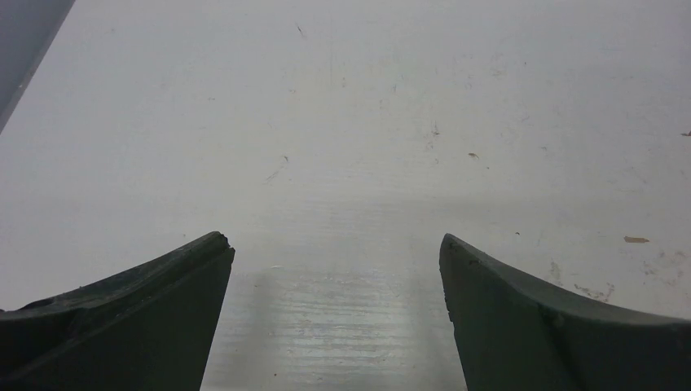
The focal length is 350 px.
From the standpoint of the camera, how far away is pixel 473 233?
0.641 ft

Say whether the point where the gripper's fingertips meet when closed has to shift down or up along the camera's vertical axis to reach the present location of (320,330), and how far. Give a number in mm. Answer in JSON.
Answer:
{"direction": "down", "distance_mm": 47}

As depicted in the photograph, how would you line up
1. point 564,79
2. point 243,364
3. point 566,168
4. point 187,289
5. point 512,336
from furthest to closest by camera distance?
point 564,79, point 566,168, point 243,364, point 187,289, point 512,336

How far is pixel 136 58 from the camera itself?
0.262 metres

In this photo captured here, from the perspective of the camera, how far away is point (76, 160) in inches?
8.67

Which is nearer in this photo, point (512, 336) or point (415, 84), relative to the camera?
point (512, 336)

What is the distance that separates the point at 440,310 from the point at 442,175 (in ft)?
0.260

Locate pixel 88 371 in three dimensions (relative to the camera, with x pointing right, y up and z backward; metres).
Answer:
(-0.048, -0.032, -0.066)

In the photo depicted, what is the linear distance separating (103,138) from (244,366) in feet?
0.569

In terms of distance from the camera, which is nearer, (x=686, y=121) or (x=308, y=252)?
(x=308, y=252)

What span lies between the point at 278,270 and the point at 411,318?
0.073m

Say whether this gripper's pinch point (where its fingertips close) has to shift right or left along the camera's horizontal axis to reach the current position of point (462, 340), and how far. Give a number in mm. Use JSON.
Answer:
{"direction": "right", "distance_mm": 46}

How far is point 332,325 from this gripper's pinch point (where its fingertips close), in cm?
5.2

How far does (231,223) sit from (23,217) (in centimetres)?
12.4

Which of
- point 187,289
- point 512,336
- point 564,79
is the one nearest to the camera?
point 512,336

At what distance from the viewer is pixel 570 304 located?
0.256 feet

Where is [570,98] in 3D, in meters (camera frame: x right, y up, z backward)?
(0.155, 0.069, -0.237)

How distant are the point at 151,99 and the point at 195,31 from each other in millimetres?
72

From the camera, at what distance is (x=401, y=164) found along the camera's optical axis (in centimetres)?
21.6

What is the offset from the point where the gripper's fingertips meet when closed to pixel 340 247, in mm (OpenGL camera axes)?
(3, -9, -43)

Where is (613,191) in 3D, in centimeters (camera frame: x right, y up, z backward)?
(15.9, 0.5, -20.4)

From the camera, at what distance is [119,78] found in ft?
0.826

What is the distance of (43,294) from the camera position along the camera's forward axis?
0.597 feet

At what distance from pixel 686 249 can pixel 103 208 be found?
0.328 metres

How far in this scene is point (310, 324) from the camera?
0.175m

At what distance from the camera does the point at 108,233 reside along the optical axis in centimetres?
19.8

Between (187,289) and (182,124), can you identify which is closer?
(187,289)
